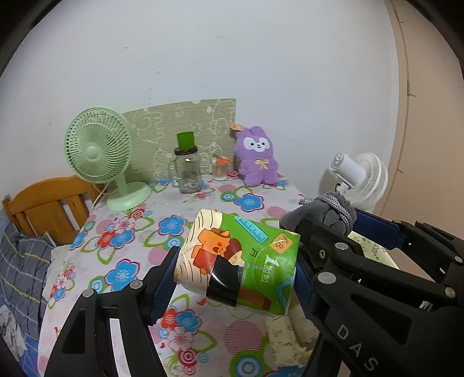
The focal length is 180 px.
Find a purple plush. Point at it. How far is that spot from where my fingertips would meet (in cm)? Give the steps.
Where the fingertips would meet: pixel (233, 249), depth ~ 13.1 cm
Purple plush: pixel (253, 147), depth ~ 57.0 cm
Ahead = object depth - fingertip depth = 57.0 - 13.1 = 43.9 cm
Right of the fingertips ~ 6.7 cm
Down from the fingertips ~ -21.9 cm
Distance = sqrt(ahead**2 + right**2 + down**2) = sqrt(43.9**2 + 6.7**2 + (-21.9)**2) = 49.5 cm
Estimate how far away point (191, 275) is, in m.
0.095
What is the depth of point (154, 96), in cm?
48.9
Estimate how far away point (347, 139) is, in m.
0.737
